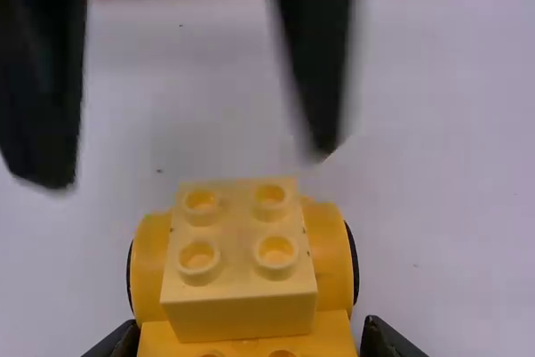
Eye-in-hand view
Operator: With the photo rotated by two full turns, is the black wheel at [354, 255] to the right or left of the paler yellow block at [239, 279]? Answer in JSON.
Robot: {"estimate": "right"}
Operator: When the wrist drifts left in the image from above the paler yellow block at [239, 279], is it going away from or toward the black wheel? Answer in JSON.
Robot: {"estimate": "away from"}
